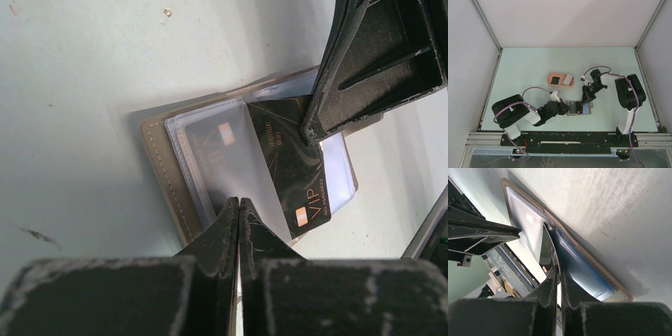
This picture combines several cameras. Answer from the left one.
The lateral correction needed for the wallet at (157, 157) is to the left.
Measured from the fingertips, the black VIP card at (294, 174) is 4.9 cm away.
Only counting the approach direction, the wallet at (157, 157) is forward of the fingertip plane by 0.7 cm.
